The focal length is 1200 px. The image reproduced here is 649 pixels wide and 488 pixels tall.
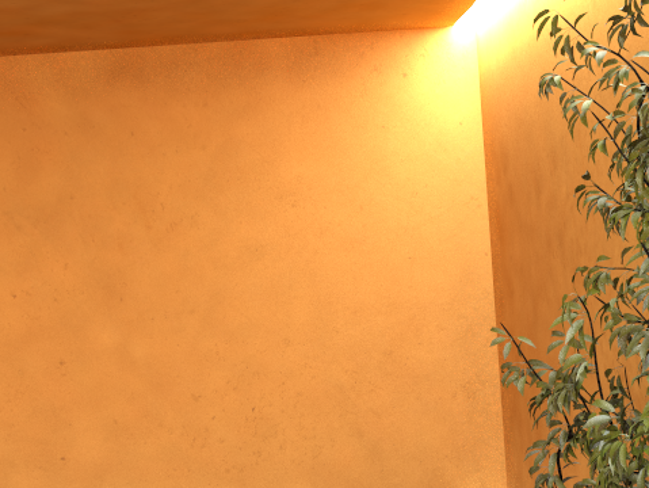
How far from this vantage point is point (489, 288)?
6694mm

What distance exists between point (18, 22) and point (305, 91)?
1630 millimetres

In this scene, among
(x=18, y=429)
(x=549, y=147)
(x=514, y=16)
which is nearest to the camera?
(x=549, y=147)

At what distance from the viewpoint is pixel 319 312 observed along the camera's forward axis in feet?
21.7

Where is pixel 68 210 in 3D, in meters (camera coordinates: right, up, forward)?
(-1.38, 0.17, 6.53)

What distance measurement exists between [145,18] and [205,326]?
170 centimetres

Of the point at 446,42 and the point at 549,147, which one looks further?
the point at 446,42

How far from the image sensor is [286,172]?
6619 millimetres

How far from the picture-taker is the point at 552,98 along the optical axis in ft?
17.2

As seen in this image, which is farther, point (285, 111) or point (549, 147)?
point (285, 111)

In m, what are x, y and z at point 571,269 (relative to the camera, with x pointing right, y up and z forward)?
(1.05, -0.11, 5.10)

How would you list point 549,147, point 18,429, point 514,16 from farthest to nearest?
1. point 18,429
2. point 514,16
3. point 549,147

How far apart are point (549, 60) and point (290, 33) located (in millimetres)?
1744

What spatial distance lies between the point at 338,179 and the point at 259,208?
0.46 metres

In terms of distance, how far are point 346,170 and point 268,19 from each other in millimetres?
978

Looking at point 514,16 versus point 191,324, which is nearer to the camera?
point 514,16

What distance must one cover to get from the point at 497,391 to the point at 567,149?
205 centimetres

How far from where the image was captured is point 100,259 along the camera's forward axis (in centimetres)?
654

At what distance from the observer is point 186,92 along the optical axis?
6585 millimetres

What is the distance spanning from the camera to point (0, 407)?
650 centimetres

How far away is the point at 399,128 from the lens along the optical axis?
6.66m

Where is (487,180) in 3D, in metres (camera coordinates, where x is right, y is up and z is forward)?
(0.90, 0.34, 6.67)

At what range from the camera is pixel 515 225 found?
606cm
